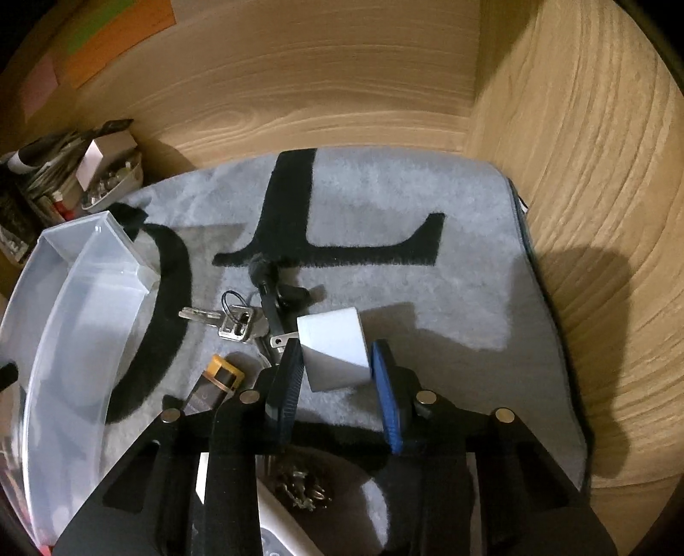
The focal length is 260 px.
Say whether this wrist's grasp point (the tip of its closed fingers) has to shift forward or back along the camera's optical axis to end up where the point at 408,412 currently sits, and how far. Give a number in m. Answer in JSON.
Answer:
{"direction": "back", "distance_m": 0.059}

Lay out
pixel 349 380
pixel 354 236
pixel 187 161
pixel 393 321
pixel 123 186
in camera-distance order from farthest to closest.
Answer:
pixel 187 161, pixel 123 186, pixel 354 236, pixel 393 321, pixel 349 380

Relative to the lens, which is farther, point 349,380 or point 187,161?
point 187,161

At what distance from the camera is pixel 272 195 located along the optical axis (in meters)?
0.22

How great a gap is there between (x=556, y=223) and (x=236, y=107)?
1.083 feet

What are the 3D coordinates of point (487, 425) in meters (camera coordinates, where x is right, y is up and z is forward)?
(0.047, -0.044, 0.063)

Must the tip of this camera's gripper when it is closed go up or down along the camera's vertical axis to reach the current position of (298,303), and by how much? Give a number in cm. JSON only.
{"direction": "up", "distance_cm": 2.5}

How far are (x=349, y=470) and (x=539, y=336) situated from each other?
0.449 ft

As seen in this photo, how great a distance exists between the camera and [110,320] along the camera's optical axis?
6.55 inches

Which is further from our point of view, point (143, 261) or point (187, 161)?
point (187, 161)

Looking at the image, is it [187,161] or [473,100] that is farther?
[187,161]

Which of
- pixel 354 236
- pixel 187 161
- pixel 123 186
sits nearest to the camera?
pixel 354 236

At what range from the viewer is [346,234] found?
19.2 cm

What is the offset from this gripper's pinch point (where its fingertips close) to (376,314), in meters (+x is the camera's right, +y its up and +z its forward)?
(0.024, 0.018, 0.026)

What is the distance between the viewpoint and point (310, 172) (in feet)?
0.76

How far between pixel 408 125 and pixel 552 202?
0.621 ft

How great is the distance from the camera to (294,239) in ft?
0.64

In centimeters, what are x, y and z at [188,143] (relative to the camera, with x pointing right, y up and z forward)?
(-19.2, 18.4, 27.3)

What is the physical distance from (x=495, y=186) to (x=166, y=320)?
273 mm

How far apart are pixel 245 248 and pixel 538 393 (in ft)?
0.73

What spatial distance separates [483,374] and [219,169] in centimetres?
30.9

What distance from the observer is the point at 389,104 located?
0.24m

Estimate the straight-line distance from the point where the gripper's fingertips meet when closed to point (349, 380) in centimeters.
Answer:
1.8

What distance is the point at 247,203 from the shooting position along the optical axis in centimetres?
22.1

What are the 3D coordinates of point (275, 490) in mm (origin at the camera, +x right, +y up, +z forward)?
(-25, -88, 85)

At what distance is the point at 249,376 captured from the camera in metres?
0.14

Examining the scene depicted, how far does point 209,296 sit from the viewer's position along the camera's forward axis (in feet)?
0.57
